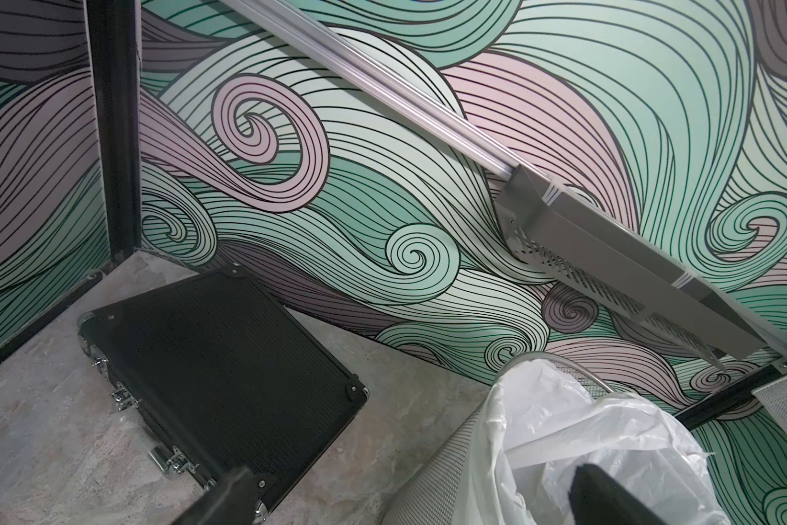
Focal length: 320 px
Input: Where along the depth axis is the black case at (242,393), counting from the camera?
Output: 39.1 cm
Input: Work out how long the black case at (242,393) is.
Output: 29.8 cm
